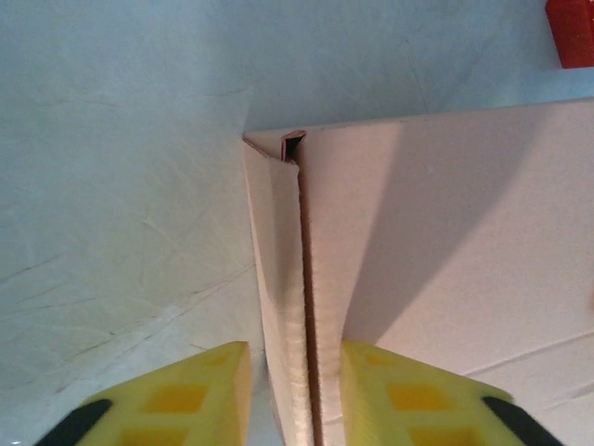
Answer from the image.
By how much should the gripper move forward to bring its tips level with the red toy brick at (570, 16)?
Still 17.7 cm.
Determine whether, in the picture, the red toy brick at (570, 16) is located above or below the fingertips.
In the picture, the red toy brick at (570, 16) is above the fingertips.
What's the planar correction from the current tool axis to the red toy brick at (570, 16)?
Go 16.4 cm to the right and 8.9 cm up.
